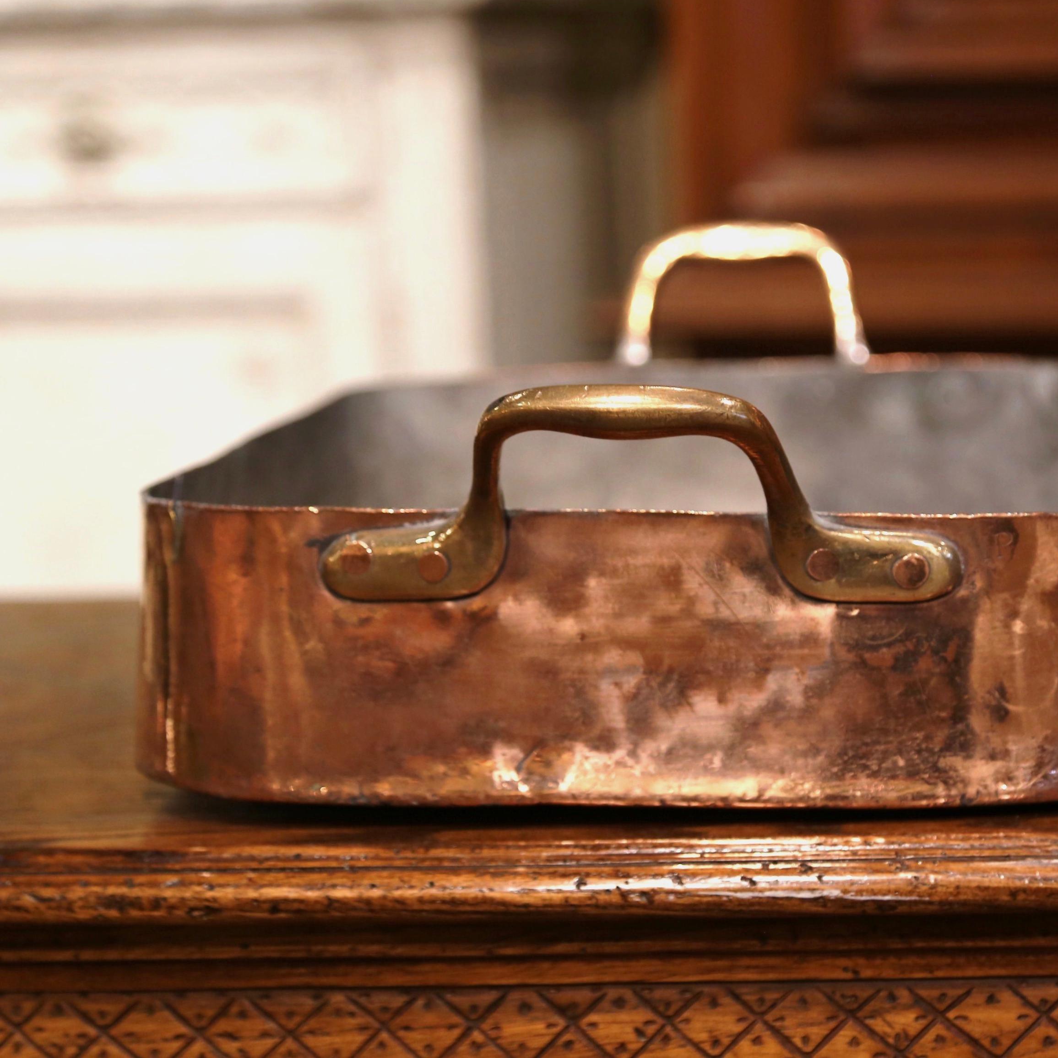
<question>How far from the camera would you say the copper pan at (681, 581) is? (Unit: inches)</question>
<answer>26.3 inches from the camera.</answer>
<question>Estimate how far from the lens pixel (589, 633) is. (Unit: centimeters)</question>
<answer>Pixel (589, 633) sits about 67.4 centimeters away.</answer>
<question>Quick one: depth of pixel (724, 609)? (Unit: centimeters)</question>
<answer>Close to 67.0 centimeters.</answer>
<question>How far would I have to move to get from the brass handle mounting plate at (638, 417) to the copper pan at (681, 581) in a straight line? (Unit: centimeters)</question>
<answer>Straight line: 5.2 centimeters.</answer>
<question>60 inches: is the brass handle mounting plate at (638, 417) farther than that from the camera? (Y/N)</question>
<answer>N</answer>
